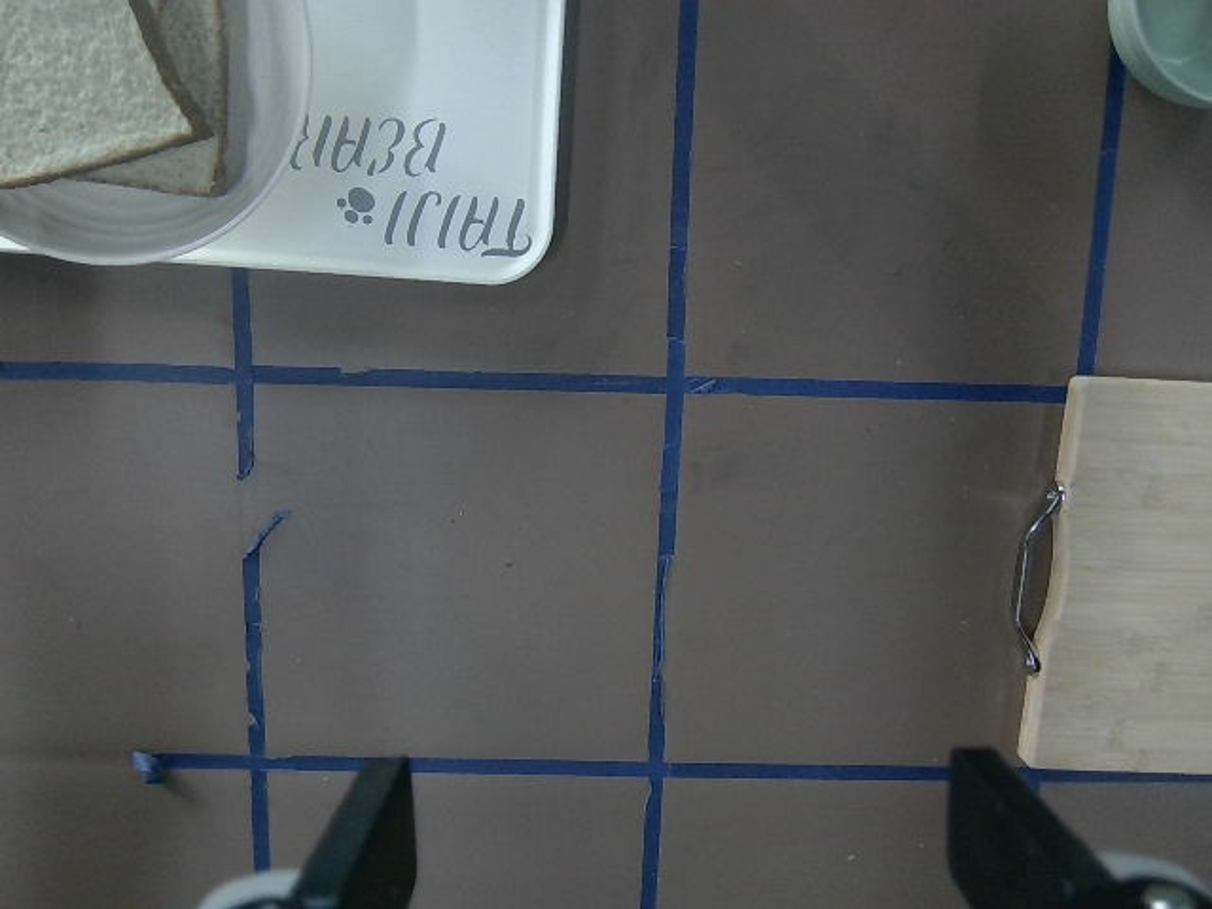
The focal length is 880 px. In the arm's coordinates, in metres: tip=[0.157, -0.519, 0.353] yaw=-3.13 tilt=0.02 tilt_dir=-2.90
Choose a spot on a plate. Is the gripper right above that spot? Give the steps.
Plate: pixel (65, 218)
Where the gripper would land: (620, 489)
Offset right in the picture ≈ -0.273 m
Offset up in the picture ≈ 0.152 m
Picture right, in the arm's axes = (cos(yaw), sin(yaw)) = (cos(-3.13), sin(-3.13)) = (-1.000, -0.012)
Picture up, in the arm's axes = (-sin(yaw), cos(yaw)) = (0.012, -1.000)
Move = offset right * picture right + offset up * picture up = -0.273 * (-1.000, -0.012) + 0.152 * (0.012, -1.000) = (0.275, -0.149) m
Goal = tip + move = (0.157, -0.519) + (0.275, -0.149) = (0.432, -0.668) m
Distance to move = sqrt(0.275^2 + (-0.149)^2) = 0.313 m
Lined up (within 0.02 m)? 0.313 >= 0.02, so no
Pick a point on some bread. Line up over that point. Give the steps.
Bread: pixel (95, 95)
Where the gripper would land: (620, 489)
Offset right in the picture ≈ -0.227 m
Offset up in the picture ≈ 0.196 m
Picture right, in the arm's axes = (cos(yaw), sin(yaw)) = (cos(-3.13), sin(-3.13)) = (-1.000, -0.012)
Picture up, in the arm's axes = (-sin(yaw), cos(yaw)) = (0.012, -1.000)
Move = offset right * picture right + offset up * picture up = -0.227 * (-1.000, -0.012) + 0.196 * (0.012, -1.000) = (0.229, -0.193) m
Goal = tip + move = (0.157, -0.519) + (0.229, -0.193) = (0.386, -0.712) m
Distance to move = sqrt(0.229^2 + (-0.193)^2) = 0.299 m
Lined up before the move (within 0.02 m)? 0.299 >= 0.02, so no
